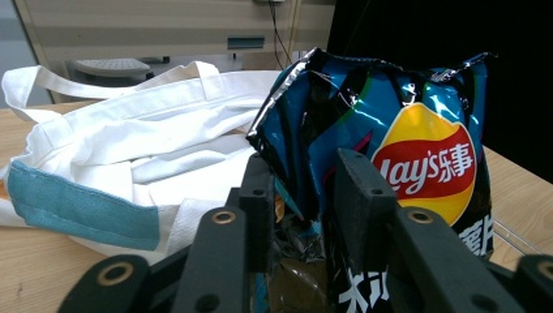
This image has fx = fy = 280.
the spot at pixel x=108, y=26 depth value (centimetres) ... 115.6
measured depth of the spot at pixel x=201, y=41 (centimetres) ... 136.3
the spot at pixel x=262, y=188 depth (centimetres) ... 8.3
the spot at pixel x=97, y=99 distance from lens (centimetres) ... 43.1
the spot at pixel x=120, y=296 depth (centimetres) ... 5.0
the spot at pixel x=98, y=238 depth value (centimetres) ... 16.4
